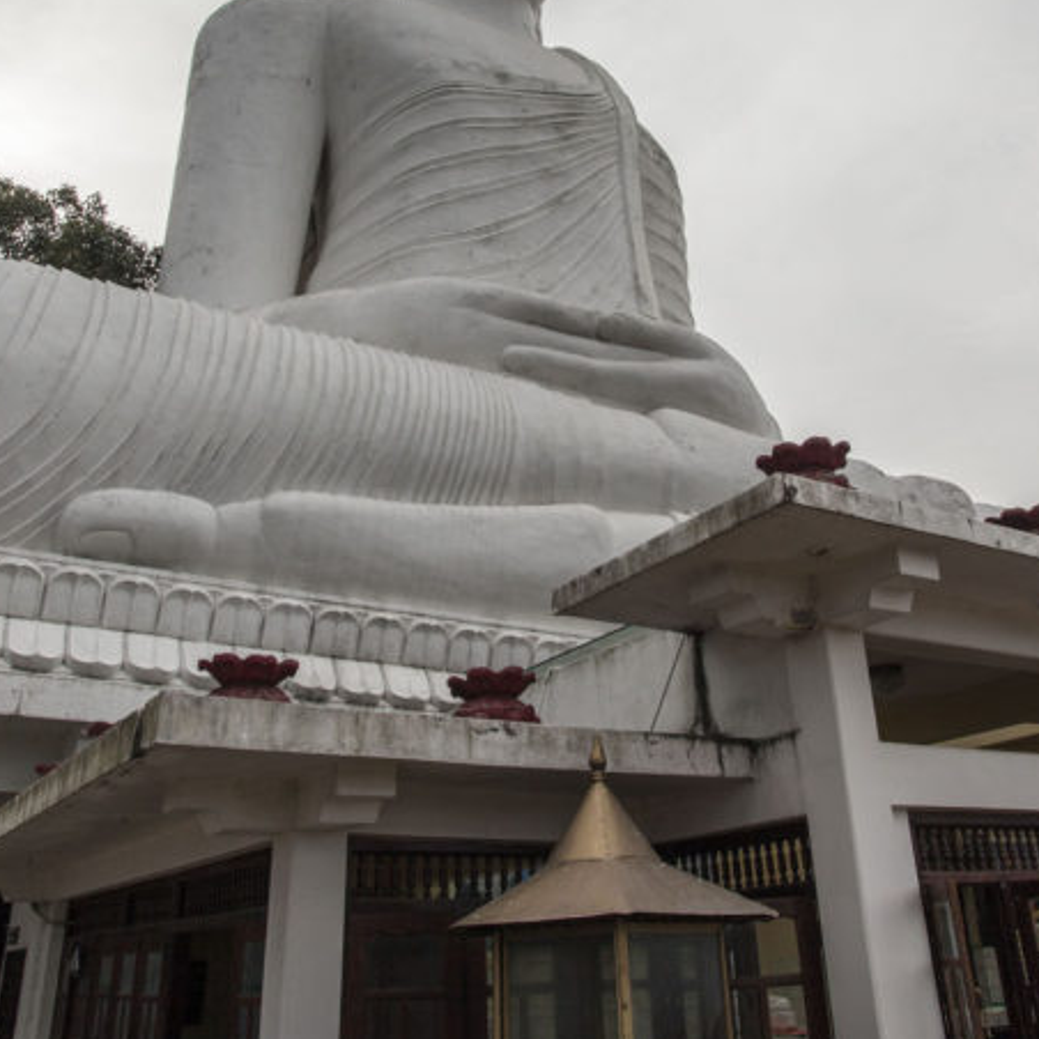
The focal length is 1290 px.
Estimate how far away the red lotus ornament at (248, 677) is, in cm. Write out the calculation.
Endpoints: (198, 665), (297, 673)
Real span ≈ 28.4 cm
Span in pixels = √((297 − 198)² + (673 − 665)²) = 99 px
Distance from the camera = focal length × real span ÷ span in pixels = 1290 × 28.4 ÷ 99 = 370.1 cm
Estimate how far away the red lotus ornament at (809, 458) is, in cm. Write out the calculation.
Endpoints: (757, 456), (846, 469)
Real span ≈ 26.2 cm
Span in pixels = √((846 − 757)² + (469 − 456)²) = 90 px
Distance from the camera = focal length × real span ÷ span in pixels = 1290 × 26.2 ÷ 90 = 375.5 cm
